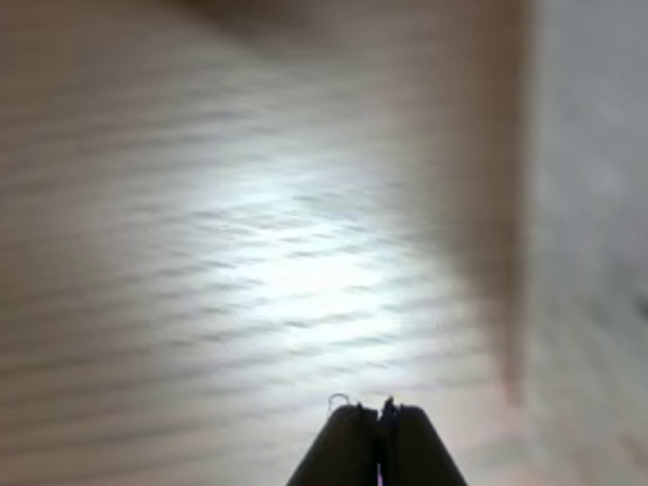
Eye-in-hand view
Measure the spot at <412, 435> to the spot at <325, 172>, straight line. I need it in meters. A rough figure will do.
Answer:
Estimated: 0.07 m.
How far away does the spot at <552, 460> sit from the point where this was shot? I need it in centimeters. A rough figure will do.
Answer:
It's 20 cm away.
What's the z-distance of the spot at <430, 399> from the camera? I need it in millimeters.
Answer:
Maybe 185 mm.
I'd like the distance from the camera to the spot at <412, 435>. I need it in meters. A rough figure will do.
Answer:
It's about 0.08 m away.
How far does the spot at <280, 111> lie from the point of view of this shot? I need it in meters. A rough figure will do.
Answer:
Roughly 0.14 m from the viewpoint.
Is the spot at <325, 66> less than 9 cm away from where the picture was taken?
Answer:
No
